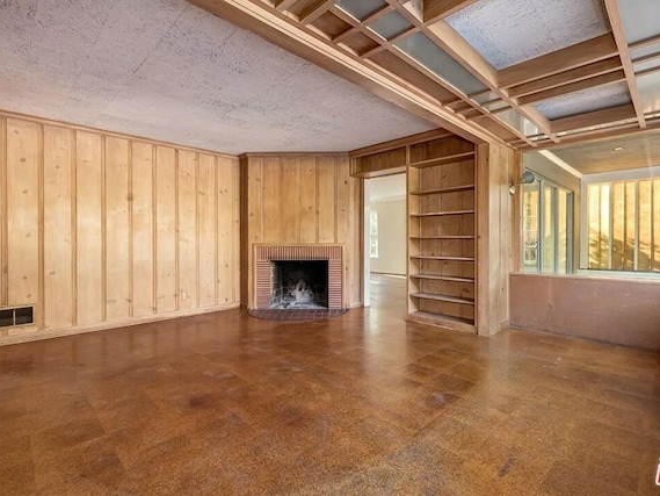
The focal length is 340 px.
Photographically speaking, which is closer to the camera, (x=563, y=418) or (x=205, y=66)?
(x=563, y=418)

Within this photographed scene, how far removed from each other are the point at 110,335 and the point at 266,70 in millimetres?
3475

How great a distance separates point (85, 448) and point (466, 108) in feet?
12.1

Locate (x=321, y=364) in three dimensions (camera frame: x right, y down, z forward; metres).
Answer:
(-0.07, 1.03, 3.05)

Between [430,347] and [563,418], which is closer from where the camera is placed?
[563,418]

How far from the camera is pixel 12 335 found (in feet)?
12.5

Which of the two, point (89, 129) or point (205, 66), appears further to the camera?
point (89, 129)

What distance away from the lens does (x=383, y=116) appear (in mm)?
3703

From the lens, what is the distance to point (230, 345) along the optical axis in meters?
3.64

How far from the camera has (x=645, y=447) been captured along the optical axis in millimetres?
1772

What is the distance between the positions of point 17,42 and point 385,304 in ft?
16.9

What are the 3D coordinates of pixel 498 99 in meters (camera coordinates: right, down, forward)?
(1.43, -1.26, 2.85)

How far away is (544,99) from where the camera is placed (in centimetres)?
283

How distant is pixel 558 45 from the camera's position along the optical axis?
224 cm

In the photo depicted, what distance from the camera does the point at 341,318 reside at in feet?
15.7

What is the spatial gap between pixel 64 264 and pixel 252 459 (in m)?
3.70

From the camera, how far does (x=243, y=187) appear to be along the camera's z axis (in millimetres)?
5597

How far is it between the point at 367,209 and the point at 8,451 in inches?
186

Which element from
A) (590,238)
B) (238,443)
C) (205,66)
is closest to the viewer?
(238,443)

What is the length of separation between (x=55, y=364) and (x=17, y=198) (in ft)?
6.36

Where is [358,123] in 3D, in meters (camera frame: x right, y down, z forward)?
(0.34, -1.43, 3.94)

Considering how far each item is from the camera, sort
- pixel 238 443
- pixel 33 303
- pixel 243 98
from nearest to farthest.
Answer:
pixel 238 443, pixel 243 98, pixel 33 303

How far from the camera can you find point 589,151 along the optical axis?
13.8ft
